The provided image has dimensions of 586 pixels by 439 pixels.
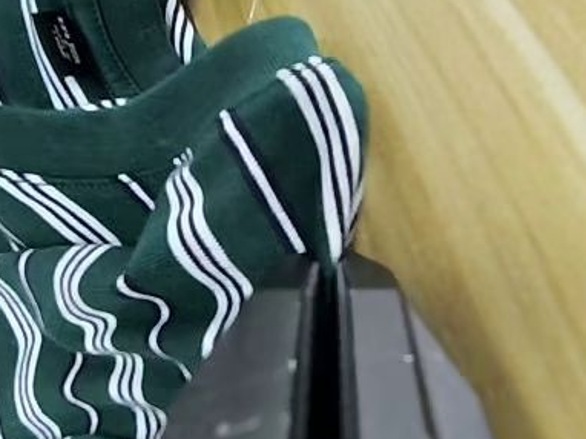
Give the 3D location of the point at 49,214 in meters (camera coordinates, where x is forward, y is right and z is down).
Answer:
(0.143, -0.072, -0.002)

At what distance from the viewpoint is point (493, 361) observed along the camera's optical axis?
0.276 ft

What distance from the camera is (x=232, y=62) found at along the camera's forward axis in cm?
11.4

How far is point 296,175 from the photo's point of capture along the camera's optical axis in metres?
0.096

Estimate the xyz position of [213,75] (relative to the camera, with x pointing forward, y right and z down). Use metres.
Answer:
(0.116, -0.019, -0.036)

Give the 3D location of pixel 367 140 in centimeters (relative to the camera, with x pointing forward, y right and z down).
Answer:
(10.4, 1.7, -1.8)

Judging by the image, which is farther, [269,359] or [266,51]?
[266,51]

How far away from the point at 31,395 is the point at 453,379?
0.131 m

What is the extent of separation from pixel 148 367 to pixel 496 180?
3.78 inches

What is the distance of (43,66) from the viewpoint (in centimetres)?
16.0

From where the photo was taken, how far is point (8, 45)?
0.162 m

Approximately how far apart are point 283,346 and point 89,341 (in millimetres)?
83

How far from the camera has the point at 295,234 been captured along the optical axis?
0.097 metres

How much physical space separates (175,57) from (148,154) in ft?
0.118

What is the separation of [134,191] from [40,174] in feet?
0.108

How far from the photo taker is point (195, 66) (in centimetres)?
11.7

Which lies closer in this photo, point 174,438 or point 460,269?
point 174,438

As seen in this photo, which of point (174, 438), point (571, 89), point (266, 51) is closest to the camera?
point (174, 438)

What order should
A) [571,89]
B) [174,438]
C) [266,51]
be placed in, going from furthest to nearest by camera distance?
[266,51]
[571,89]
[174,438]

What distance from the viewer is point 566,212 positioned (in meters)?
0.080

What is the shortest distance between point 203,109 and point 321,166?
0.131 ft

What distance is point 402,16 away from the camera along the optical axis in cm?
11.1
